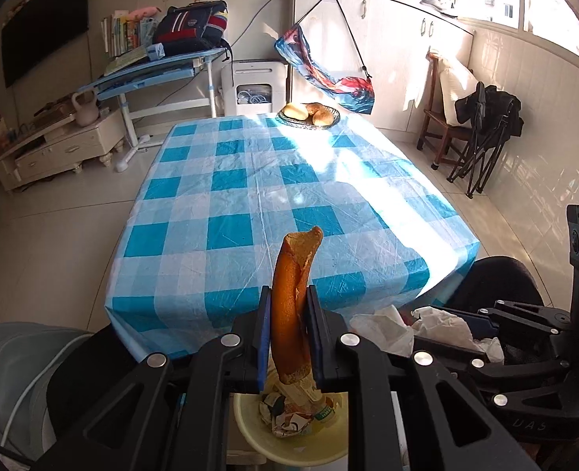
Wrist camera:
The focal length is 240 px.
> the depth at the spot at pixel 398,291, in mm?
265 mm.
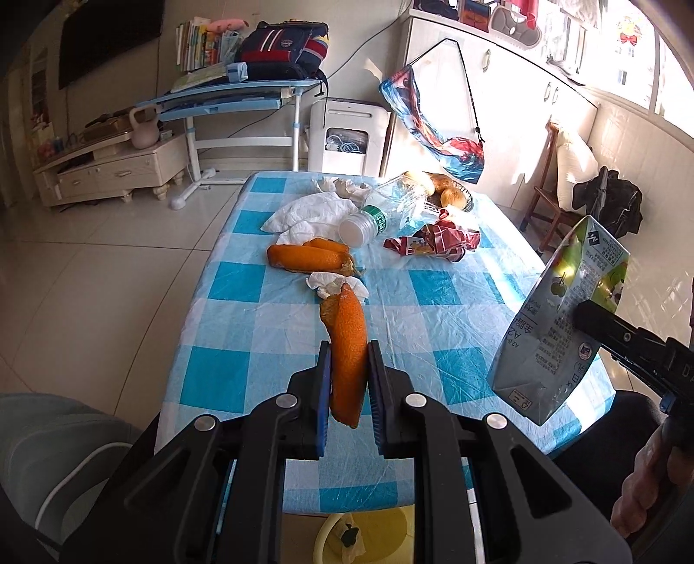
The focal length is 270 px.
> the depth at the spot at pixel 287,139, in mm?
1147 mm.
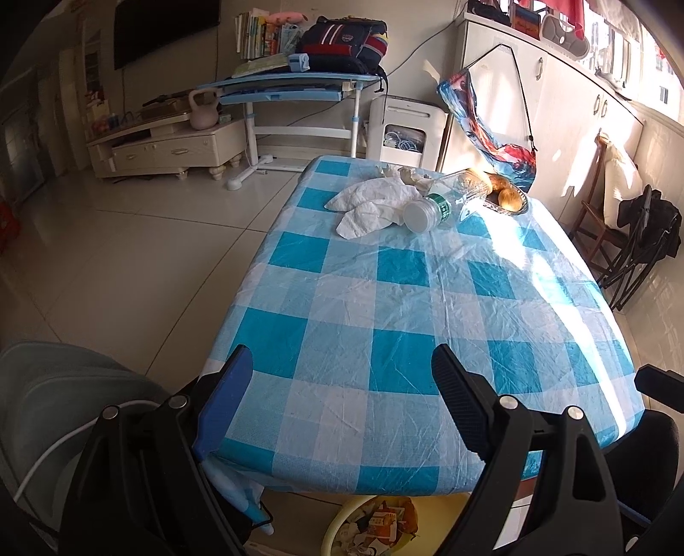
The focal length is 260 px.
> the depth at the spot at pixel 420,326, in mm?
219 mm.
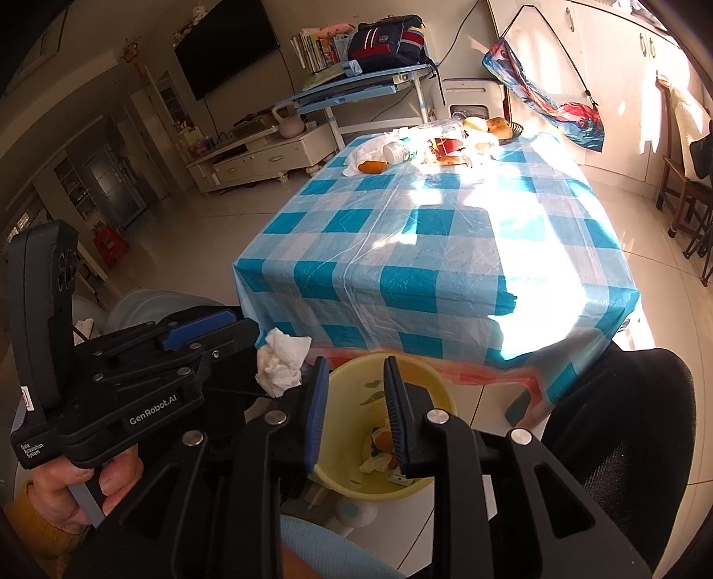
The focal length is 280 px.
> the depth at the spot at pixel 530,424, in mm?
304 mm.
